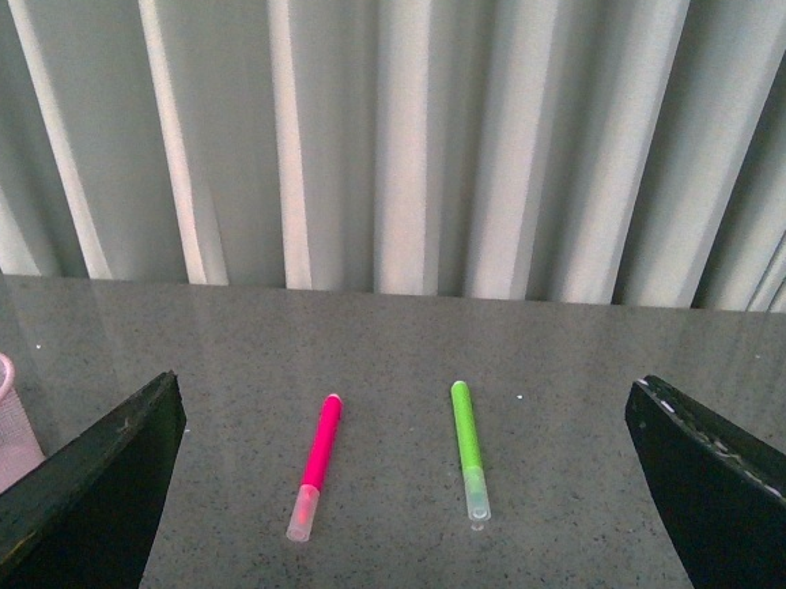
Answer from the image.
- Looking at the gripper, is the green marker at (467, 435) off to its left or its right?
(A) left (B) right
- B
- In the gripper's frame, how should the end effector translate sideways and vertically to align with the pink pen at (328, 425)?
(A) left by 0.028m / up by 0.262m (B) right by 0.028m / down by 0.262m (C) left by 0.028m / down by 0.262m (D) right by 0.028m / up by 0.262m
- C
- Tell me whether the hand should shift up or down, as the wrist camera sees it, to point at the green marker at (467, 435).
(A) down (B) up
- A
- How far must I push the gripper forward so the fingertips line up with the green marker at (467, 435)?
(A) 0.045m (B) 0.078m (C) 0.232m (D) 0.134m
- C
